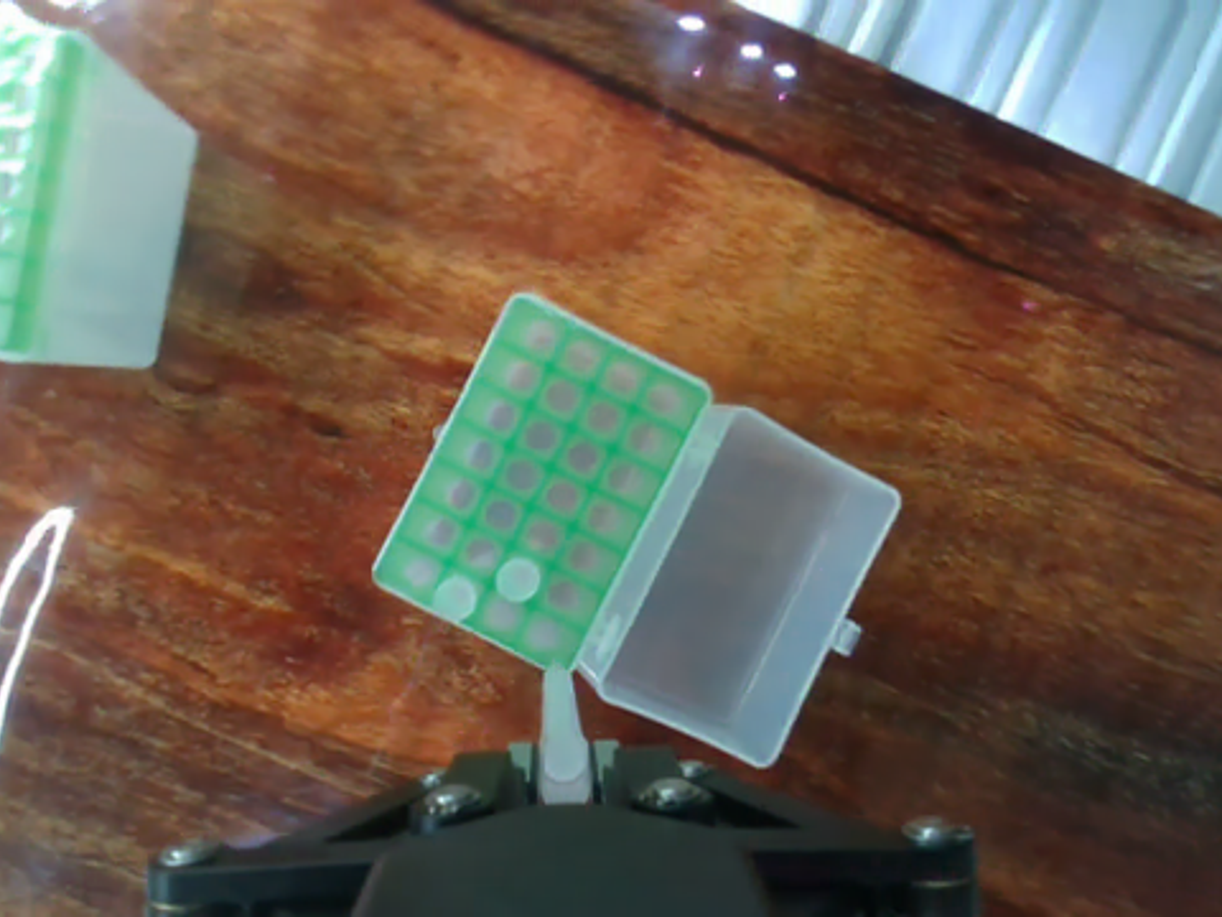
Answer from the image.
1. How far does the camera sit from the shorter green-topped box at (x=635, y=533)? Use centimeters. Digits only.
43.4
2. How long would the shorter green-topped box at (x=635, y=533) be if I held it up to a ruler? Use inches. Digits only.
7.4
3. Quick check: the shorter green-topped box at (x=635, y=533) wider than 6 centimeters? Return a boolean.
true
